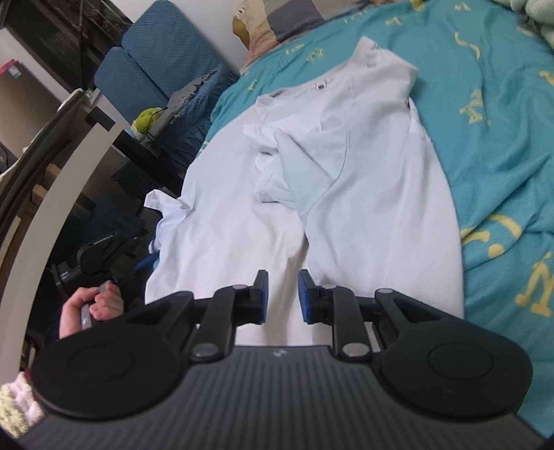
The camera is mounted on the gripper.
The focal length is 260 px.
far object the white T-shirt @ (346, 194) vs the point at (182, 218) = point at (182, 218)
the point at (283, 63) vs the point at (204, 82) nearer = point at (283, 63)
the point at (257, 379) camera distance (millimeters) = 47
closer to viewer the point at (288, 164) vs the point at (475, 245) = point at (475, 245)
distance from the white T-shirt @ (346, 194) to the point at (257, 379) (millimeters) = 197
the point at (116, 163) camera range (millimeters) = 1265
